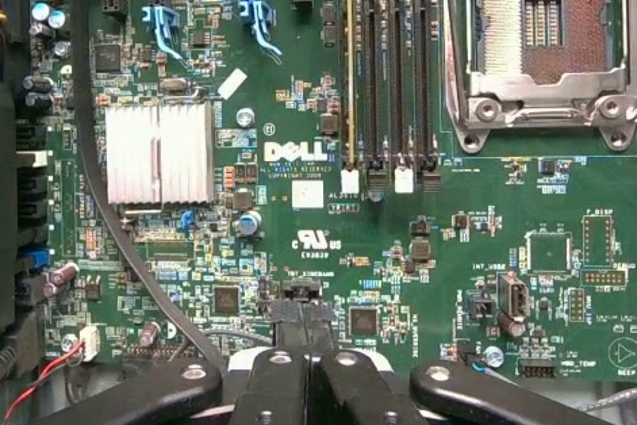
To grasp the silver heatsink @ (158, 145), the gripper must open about 4.5 centimeters.
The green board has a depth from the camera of 20.9 centimeters.
